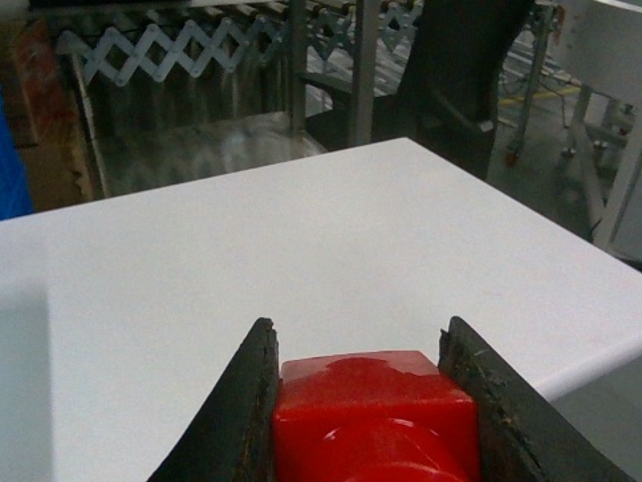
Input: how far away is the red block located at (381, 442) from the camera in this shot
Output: 74mm
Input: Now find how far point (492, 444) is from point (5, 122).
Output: 1073mm
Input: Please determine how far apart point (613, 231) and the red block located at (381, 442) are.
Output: 1802mm
